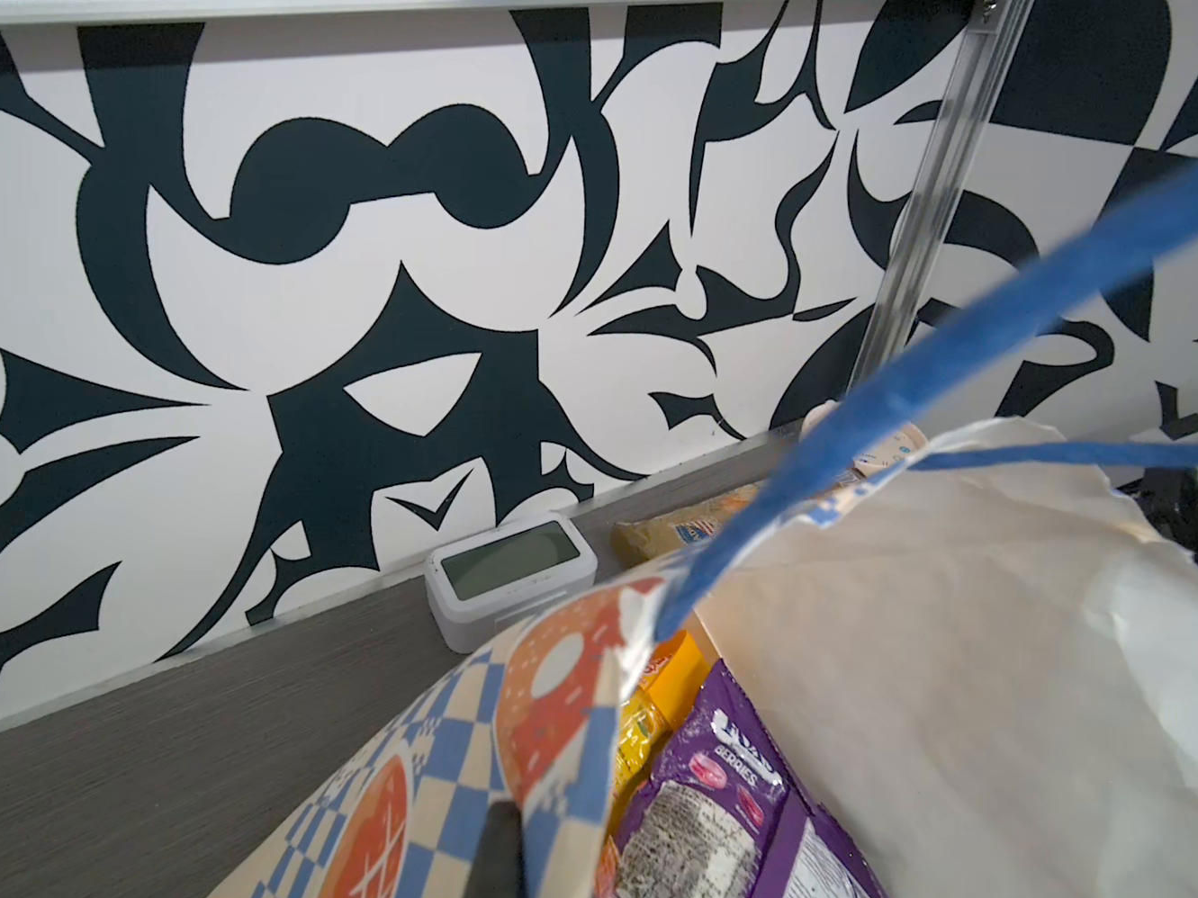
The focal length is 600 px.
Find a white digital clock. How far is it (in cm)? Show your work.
Position in the image: (509, 569)
Edge pixels: (432, 612), (578, 532)
Apparent size = sqrt((578 - 432)^2 + (612 - 532)^2) = 166 px
Actual size ≈ 14.1 cm
Distance = focal length * actual size / apparent size = 600 * 14.1 / 166 = 51.0 cm
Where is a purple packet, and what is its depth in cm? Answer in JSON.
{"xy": [737, 868], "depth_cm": 25.3}
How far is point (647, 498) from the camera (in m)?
0.656
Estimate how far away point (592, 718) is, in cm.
8.5
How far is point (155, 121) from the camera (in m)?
0.346
